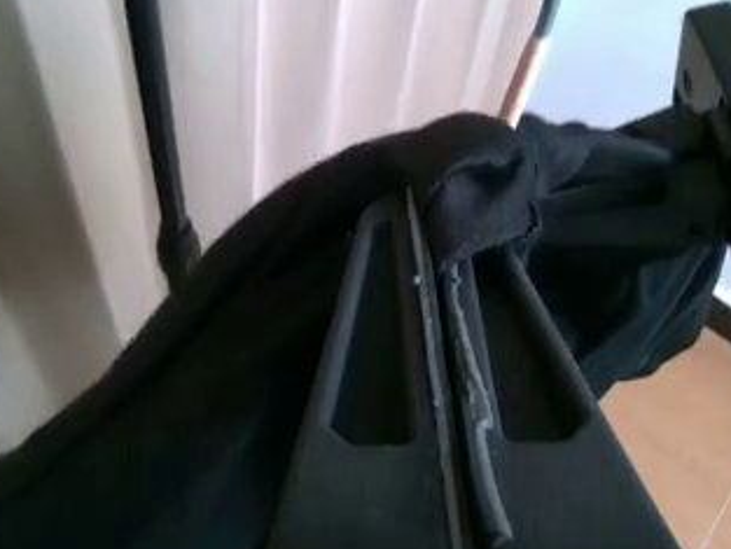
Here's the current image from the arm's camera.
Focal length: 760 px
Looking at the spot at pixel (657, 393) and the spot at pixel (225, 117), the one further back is the spot at pixel (657, 393).
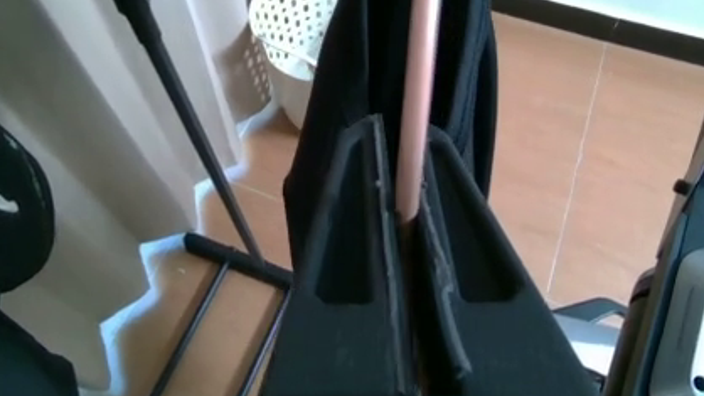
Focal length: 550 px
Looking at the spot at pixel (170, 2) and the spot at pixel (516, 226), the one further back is the spot at pixel (516, 226).
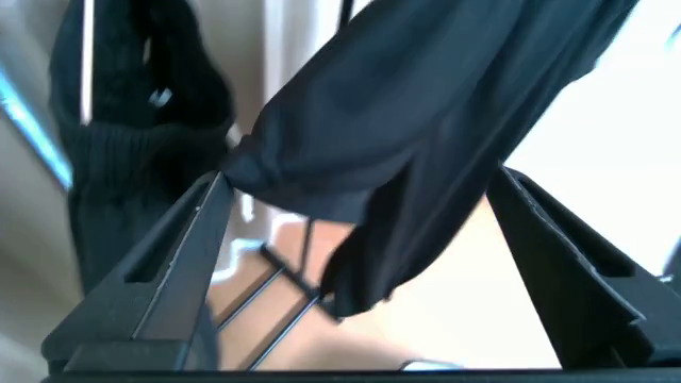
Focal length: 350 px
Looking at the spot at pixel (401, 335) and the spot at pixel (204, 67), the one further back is the spot at pixel (401, 335).
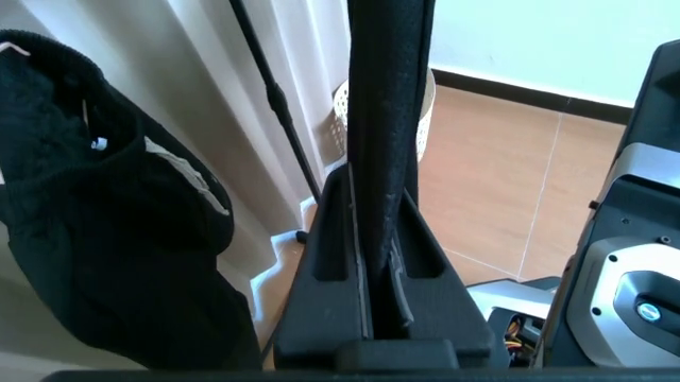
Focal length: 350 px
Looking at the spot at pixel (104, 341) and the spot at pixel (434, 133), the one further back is the spot at pixel (434, 133).
